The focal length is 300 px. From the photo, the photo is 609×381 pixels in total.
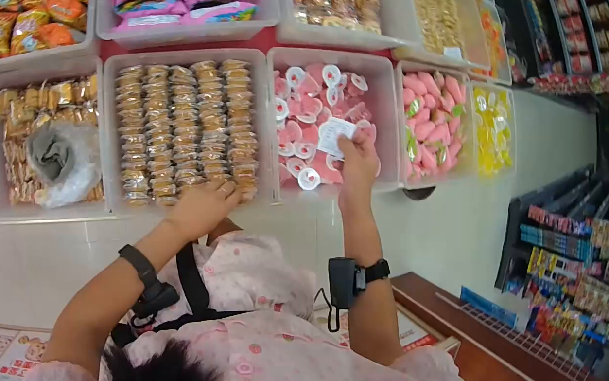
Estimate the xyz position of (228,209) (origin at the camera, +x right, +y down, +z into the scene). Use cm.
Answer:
(-12.8, 3.3, 49.2)

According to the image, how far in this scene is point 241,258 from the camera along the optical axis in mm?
487

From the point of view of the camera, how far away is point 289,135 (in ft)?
2.08

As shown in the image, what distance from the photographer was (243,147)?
1.817ft

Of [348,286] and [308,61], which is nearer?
[348,286]

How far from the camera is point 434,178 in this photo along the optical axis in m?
0.79

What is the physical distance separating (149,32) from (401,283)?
167.4cm

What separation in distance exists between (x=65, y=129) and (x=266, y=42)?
17.23 inches

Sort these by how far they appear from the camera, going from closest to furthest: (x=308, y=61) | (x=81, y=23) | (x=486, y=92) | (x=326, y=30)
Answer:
(x=81, y=23)
(x=326, y=30)
(x=308, y=61)
(x=486, y=92)

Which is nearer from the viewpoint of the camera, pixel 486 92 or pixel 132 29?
pixel 132 29

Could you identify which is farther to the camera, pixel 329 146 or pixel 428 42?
pixel 428 42

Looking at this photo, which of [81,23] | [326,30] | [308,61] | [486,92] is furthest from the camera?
[486,92]

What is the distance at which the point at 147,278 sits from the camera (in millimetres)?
351

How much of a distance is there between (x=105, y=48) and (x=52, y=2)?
147 mm

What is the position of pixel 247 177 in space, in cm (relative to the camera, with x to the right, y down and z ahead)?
(-10.8, -2.5, 56.6)

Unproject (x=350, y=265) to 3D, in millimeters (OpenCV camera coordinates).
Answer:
(64, 100, 391)

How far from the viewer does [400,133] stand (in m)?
0.65

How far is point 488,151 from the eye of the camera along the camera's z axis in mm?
804

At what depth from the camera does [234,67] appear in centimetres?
51.8

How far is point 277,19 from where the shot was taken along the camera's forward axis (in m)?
0.44

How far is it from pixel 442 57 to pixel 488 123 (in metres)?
0.30

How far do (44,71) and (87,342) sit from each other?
1.729 ft

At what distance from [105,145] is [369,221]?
0.44m
